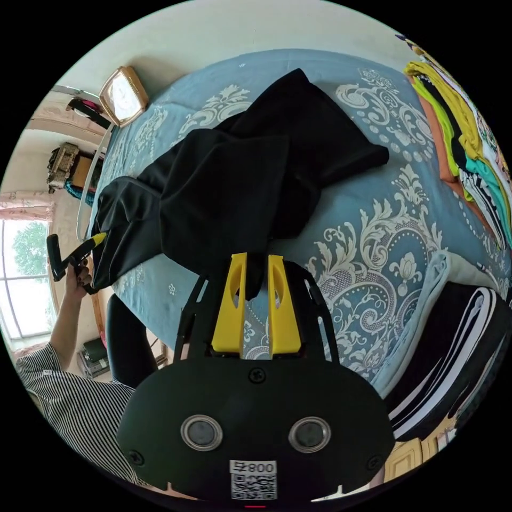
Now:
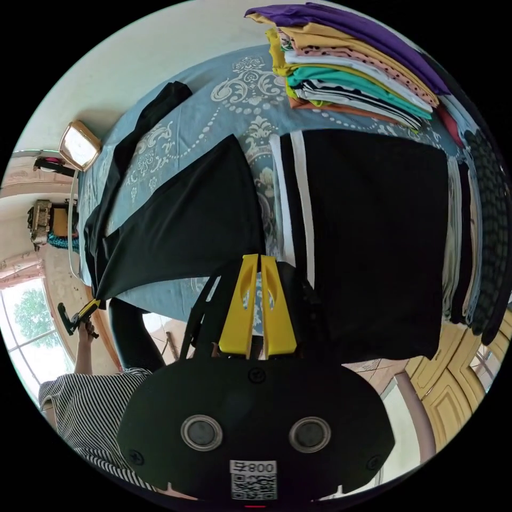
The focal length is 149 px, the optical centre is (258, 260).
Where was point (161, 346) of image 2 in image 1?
[151, 336]
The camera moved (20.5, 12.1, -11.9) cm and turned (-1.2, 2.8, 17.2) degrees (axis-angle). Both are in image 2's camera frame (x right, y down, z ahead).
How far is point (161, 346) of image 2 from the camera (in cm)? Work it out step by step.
Match in image 1: (151, 336)
Lens distortion: too large to triangulate
Depth by eye ≈ 141.7 cm
